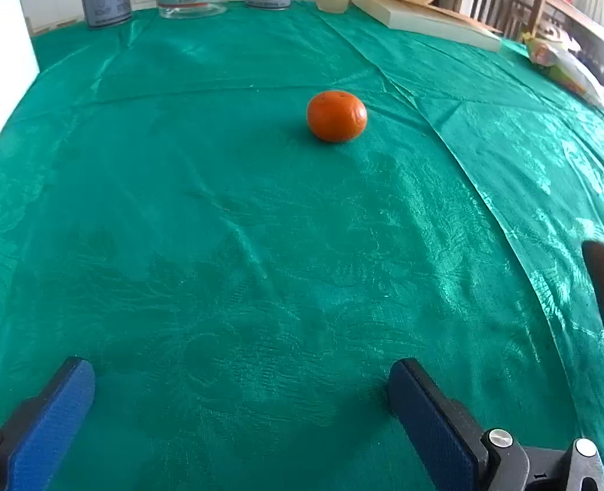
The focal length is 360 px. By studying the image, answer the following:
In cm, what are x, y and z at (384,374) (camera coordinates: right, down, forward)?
(3.0, 4.5, 11.8)

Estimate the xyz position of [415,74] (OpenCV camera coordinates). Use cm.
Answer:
(11.1, -15.7, 29.5)

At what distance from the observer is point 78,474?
7.9 cm

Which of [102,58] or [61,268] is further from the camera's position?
[102,58]

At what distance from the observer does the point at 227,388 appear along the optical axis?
0.108 meters

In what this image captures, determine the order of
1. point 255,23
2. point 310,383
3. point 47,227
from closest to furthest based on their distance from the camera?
point 310,383, point 47,227, point 255,23

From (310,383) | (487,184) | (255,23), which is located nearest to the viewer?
(310,383)

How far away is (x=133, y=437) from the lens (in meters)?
0.091

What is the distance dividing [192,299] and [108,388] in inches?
1.79

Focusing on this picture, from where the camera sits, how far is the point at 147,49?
0.281 meters

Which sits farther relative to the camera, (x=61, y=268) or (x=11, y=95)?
(x=11, y=95)

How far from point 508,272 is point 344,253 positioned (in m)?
0.087

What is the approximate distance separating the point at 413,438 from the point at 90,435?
0.335 ft

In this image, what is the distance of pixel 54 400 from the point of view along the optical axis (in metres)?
0.072

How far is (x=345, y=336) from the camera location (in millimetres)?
126

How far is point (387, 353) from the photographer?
0.123 metres

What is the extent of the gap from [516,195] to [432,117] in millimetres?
85

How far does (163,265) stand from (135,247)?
1.7 centimetres

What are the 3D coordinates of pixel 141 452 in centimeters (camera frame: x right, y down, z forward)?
(-4.8, 6.5, 8.9)

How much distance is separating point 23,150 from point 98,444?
0.193 metres

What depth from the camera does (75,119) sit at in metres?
0.197

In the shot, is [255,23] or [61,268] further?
[255,23]

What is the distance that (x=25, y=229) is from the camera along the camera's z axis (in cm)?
13.5
